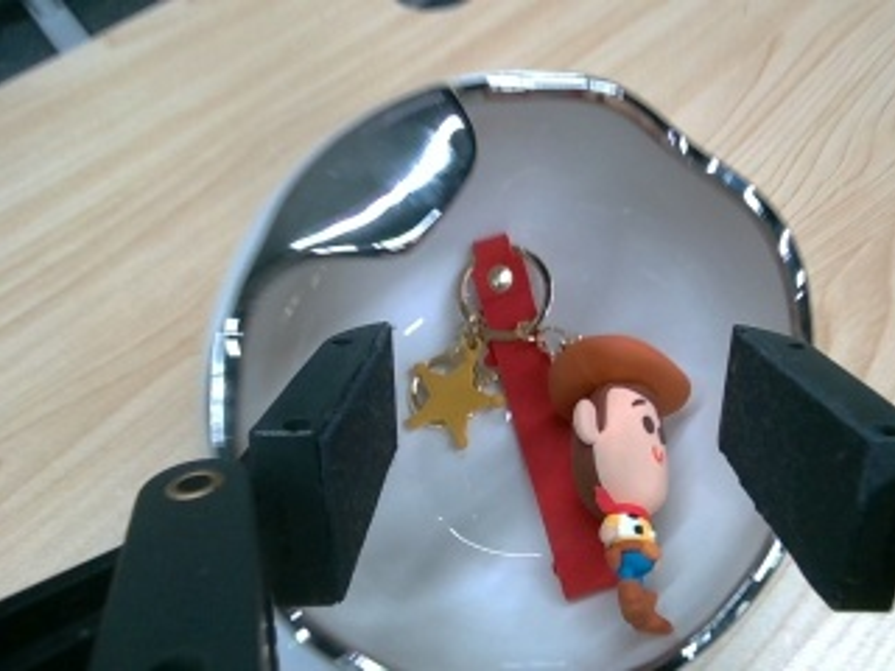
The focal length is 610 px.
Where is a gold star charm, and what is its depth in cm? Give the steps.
Pixel: (448, 398)
Edge pixels: (406, 425), (482, 383)
Apparent size = √((482 − 406)² + (425 − 383)²) = 87 px
Physical size ≈ 2.6 cm
Depth = focal length × physical size / apparent size = 610 × 2.6 / 87 = 18.2 cm
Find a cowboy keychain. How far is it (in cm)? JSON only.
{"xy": [594, 387], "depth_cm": 15.8}
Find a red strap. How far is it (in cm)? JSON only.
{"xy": [507, 306], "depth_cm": 18.7}
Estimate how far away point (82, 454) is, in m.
0.206
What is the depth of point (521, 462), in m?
0.180
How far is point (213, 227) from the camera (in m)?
0.246
